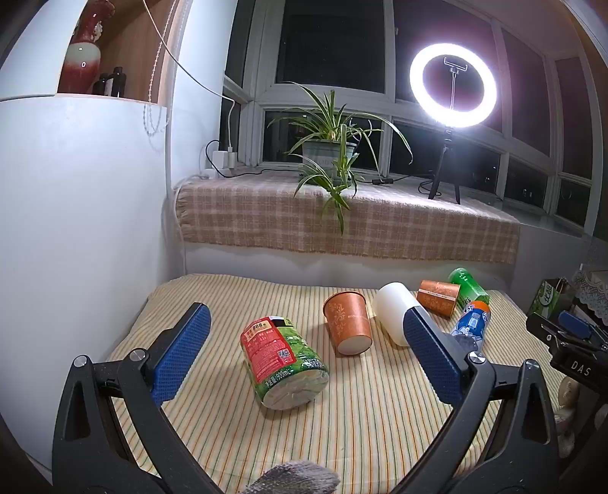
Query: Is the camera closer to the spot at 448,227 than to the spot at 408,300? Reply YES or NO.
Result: NO
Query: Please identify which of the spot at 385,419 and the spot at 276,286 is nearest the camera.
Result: spot at 385,419
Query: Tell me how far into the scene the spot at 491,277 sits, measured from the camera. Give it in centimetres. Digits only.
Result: 52.5
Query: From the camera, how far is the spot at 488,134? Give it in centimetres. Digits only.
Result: 102.5
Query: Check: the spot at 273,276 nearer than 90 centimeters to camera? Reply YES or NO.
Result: YES
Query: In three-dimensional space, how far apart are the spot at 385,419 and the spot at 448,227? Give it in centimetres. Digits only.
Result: 43.9
